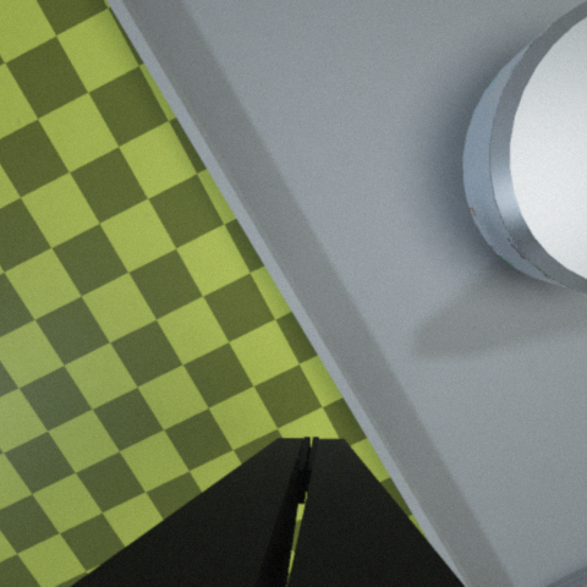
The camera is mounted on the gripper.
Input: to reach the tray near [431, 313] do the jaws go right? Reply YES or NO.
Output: YES.
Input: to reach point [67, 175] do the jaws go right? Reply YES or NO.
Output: NO.
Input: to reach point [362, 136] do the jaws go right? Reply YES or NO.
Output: YES.
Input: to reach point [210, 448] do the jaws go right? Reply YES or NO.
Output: NO.
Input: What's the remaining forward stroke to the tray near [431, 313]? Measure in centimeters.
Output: 4.2 centimeters.
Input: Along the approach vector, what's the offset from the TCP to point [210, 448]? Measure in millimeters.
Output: 42 millimeters.
